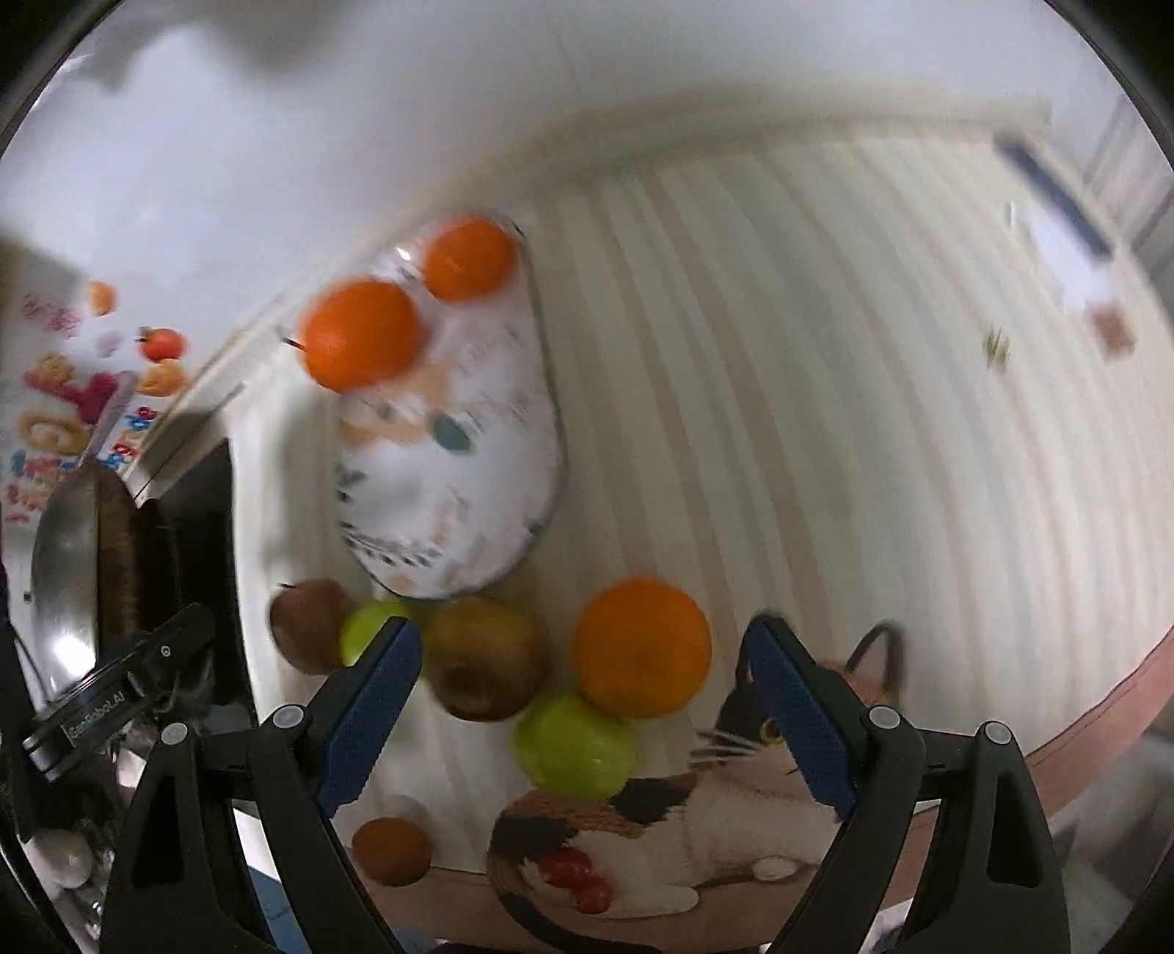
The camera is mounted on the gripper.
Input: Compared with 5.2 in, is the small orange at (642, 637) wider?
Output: No
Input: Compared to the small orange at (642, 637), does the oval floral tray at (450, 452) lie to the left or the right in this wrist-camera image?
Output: left
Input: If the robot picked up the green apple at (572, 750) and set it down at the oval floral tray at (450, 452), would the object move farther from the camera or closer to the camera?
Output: farther
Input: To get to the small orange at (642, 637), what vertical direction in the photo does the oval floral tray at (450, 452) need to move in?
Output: down
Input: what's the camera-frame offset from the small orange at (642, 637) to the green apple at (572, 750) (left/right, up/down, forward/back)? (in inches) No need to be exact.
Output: left: 1; down: 2; back: 0
